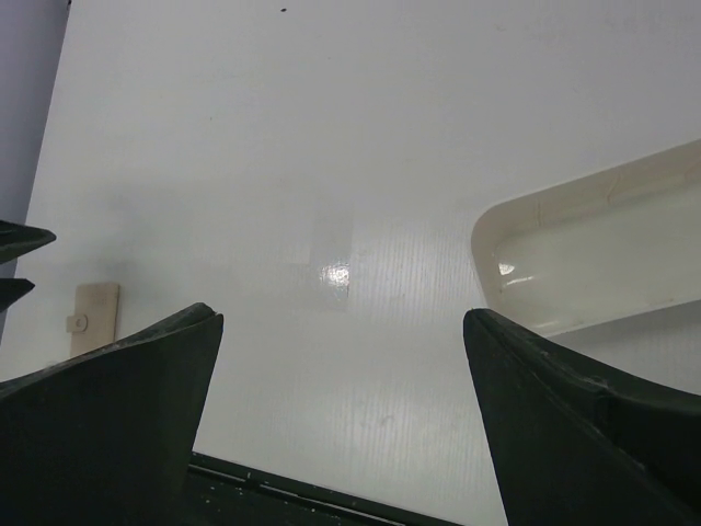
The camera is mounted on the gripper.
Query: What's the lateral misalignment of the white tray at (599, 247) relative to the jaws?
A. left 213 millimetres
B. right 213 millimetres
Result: B
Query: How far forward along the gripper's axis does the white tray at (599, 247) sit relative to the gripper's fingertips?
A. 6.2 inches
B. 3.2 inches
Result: A
